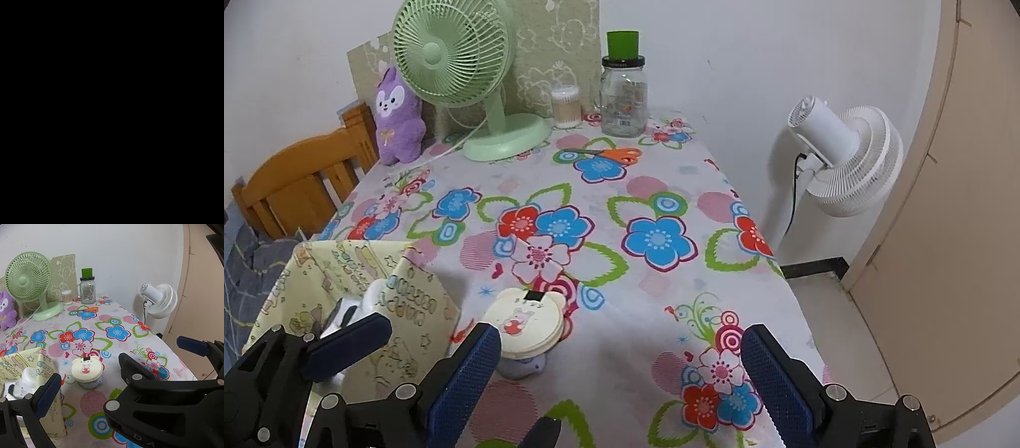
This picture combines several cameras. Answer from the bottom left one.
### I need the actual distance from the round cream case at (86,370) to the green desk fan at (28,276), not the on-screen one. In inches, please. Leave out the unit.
14.7

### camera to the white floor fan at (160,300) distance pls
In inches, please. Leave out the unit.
26.0

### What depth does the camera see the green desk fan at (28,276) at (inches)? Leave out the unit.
9.3

